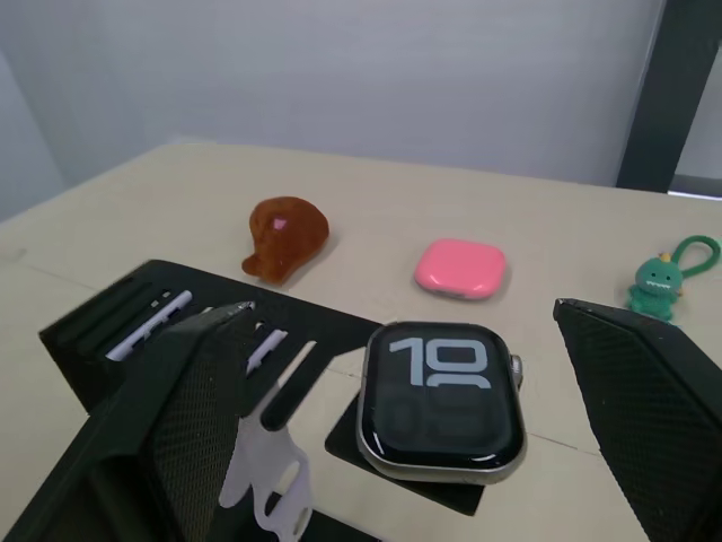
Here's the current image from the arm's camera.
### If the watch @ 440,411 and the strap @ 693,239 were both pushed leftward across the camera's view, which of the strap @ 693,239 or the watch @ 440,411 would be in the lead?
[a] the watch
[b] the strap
[a]

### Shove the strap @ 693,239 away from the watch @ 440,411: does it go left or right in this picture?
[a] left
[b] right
[b]

